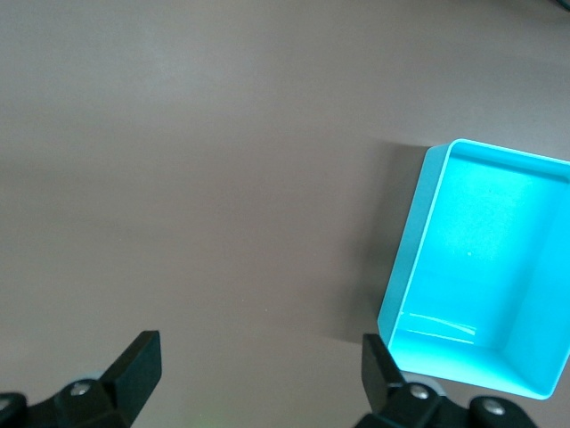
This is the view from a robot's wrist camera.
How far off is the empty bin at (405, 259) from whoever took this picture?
499 mm

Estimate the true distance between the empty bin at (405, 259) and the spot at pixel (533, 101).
298 mm

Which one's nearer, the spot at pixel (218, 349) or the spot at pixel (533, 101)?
The spot at pixel (533, 101)

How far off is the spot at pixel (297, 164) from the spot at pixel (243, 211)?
113 mm

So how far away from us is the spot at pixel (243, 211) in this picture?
548 mm

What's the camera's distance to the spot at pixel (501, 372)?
517 mm

